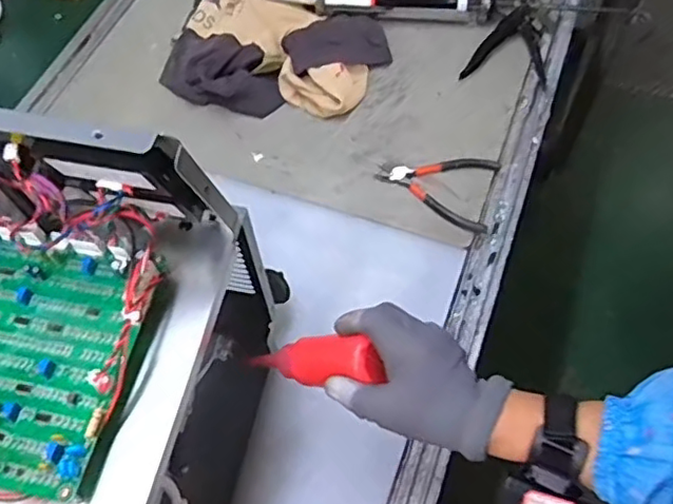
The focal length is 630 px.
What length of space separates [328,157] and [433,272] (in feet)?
0.671

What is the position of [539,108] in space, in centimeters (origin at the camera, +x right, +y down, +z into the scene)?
(27.5, -19.5, 84.9)

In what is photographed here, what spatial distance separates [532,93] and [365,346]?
1.758 feet

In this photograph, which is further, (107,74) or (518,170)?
(107,74)

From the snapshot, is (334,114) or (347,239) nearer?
(347,239)

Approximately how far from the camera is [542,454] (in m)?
0.438

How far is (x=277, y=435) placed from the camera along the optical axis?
0.619 meters

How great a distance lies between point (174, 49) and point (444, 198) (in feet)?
1.457

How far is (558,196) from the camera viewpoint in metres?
1.578

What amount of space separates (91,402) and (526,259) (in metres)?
1.386

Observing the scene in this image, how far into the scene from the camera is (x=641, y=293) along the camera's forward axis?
5.082ft

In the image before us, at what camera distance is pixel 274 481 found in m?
0.604

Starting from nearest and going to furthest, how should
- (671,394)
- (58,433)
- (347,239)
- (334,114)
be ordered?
1. (58,433)
2. (671,394)
3. (347,239)
4. (334,114)

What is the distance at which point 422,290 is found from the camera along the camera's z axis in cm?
71.0

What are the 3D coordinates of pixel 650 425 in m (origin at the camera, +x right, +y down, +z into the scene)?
(0.199, 0.110, 0.398)

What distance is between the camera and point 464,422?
454mm

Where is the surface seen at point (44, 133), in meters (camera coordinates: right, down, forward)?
(-0.152, -0.062, 0.326)

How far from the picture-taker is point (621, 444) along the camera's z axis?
1.358 ft

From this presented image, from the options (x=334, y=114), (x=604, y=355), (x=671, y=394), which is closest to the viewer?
(x=671, y=394)

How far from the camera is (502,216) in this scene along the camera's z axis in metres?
0.767

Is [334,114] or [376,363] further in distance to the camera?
[334,114]

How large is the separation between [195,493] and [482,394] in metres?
0.289

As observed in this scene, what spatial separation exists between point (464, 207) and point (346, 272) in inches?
6.76
